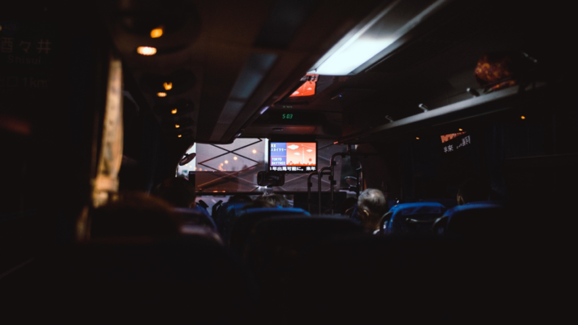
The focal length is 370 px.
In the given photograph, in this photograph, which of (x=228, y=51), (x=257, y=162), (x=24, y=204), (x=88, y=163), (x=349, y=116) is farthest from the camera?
(x=257, y=162)

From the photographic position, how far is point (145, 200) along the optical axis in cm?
141

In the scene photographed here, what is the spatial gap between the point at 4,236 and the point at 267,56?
182 inches

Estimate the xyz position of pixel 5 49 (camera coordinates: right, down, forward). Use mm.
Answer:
(-2382, -947, 3141)

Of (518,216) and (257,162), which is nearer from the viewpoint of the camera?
(518,216)

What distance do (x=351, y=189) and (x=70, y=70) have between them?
269 inches

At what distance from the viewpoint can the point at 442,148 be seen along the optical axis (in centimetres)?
654

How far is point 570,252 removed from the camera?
2238 millimetres

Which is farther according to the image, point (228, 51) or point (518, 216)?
point (228, 51)

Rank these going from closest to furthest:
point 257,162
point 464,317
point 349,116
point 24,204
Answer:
point 464,317 < point 24,204 < point 349,116 < point 257,162

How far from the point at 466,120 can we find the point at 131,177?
17.0ft

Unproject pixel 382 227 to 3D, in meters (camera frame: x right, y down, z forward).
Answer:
(1.01, 0.71, 4.04)

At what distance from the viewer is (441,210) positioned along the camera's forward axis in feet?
13.0

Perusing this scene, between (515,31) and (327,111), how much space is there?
18.5 feet

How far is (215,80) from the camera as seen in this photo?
4047 millimetres

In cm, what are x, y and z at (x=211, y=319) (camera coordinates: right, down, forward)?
(-23, 47, 112)

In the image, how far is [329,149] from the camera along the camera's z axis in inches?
617

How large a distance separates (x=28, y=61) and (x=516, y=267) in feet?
12.6

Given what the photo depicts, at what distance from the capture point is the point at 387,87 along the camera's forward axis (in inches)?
275

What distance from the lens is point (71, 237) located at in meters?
2.47

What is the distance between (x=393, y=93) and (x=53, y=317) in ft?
23.1

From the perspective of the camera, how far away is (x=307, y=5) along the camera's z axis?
2.23m

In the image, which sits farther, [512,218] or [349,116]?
[349,116]
